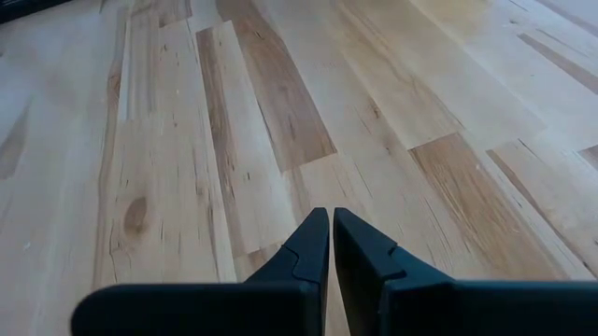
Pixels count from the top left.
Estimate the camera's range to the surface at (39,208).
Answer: From the viewpoint of this photo, the surface at (39,208) is 24.0 centimetres away.
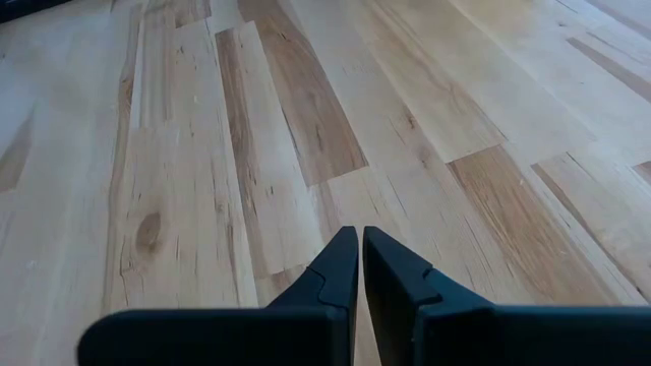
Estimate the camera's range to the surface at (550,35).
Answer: From the viewpoint of this photo, the surface at (550,35) is 25.8 centimetres away.
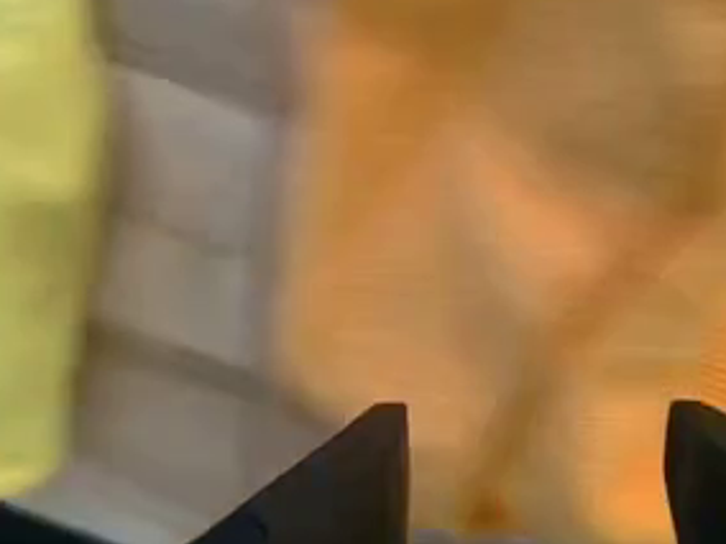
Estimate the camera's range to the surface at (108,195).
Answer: From the viewpoint of this photo, the surface at (108,195) is 29.2 centimetres away.
